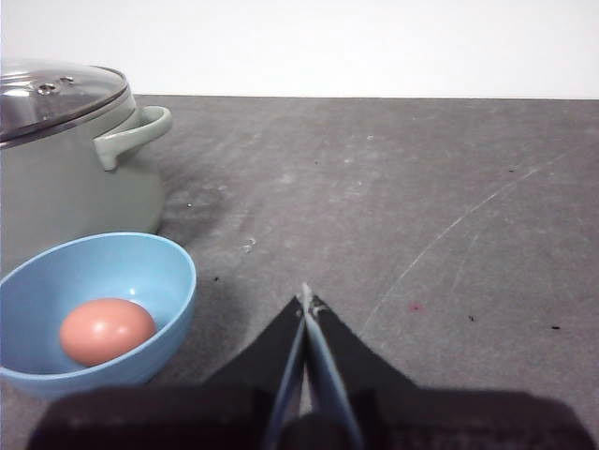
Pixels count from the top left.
Q1. Can you tell me which is farther away, the plate @ [160, 272] or the point at [467, 211]? Answer in a sentence.
A1. Of the plate @ [160, 272] and the point at [467, 211], the one sitting further away is the point at [467, 211].

Q2. Which is the closer of the two, the point at [108, 57] or the brown egg @ [106, 330]? Answer in a sentence.
A2. Between the point at [108, 57] and the brown egg @ [106, 330], the one that comes first in depth is the brown egg @ [106, 330].

Q3. Relative to the point at [151, 335], how far back does the point at [524, 64] sit? Answer in a sentence.
A3. The range offset of the point at [524, 64] beyond the point at [151, 335] is 409 millimetres.

Q4. Measure how far the brown egg @ [106, 330] and the plate @ [160, 272] are from each other. Tell me briefly.
A4. Straight-line distance, the brown egg @ [106, 330] to the plate @ [160, 272]: 59 millimetres.

Q5. Report the depth value at the point at [405, 207]. Answer in a sentence.
A5. The picture puts the point at [405, 207] at a depth of 428 millimetres.

Q6. How far apart are the point at [108, 57] and the point at [467, 211] in real space, point to point? Answer in a sentence.
A6. The direct distance between the point at [108, 57] and the point at [467, 211] works out to 770 millimetres.

